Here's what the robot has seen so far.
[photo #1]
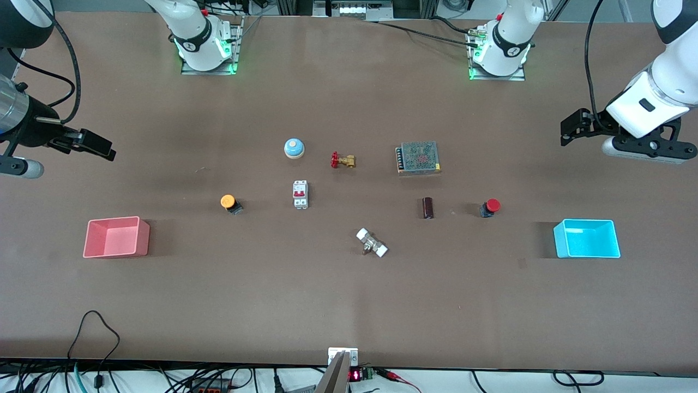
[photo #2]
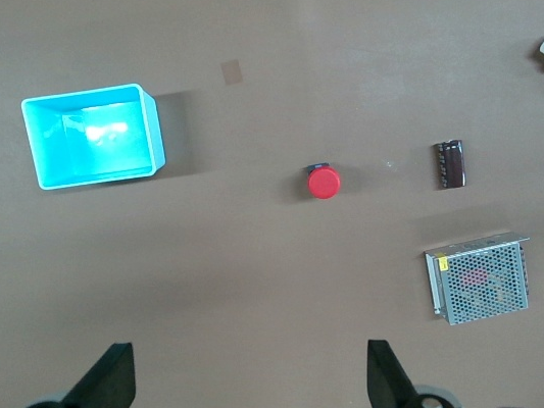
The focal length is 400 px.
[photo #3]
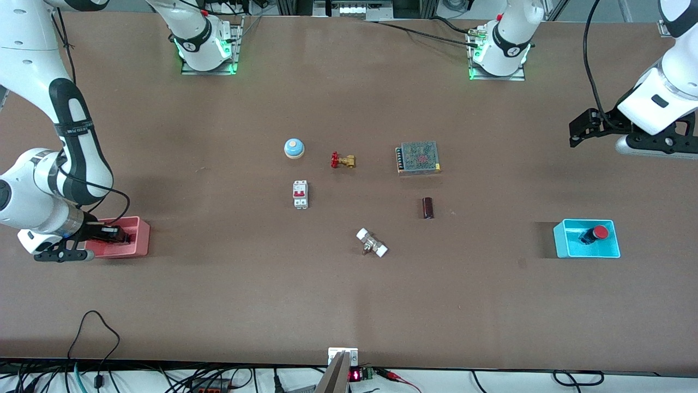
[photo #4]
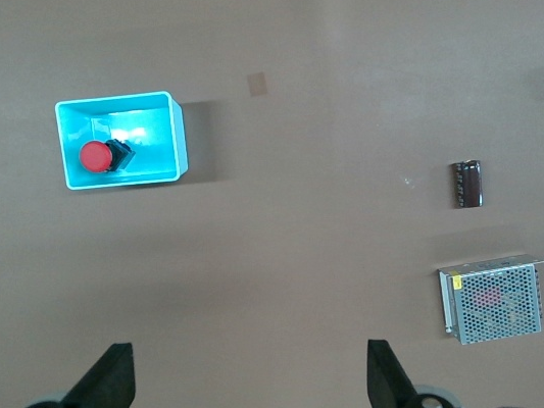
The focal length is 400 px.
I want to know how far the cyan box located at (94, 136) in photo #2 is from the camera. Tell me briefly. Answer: Around 21.1 inches.
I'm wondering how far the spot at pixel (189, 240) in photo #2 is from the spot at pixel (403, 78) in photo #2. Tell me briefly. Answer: Close to 14.4 inches.
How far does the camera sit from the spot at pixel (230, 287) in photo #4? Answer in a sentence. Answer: The spot at pixel (230, 287) in photo #4 sits about 22.6 inches away.
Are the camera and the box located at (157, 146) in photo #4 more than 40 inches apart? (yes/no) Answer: no
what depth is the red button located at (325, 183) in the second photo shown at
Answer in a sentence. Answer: The red button located at (325, 183) in the second photo shown sits about 18.4 inches away.
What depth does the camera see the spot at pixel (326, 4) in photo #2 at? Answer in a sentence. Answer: The spot at pixel (326, 4) in photo #2 sits about 19.9 inches away.
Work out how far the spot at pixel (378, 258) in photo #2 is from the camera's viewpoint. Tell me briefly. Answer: Maybe 22.0 inches.
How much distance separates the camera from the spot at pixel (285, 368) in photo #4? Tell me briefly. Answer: About 23.1 inches.
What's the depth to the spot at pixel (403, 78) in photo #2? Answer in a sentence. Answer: It's roughly 20.4 inches from the lens.
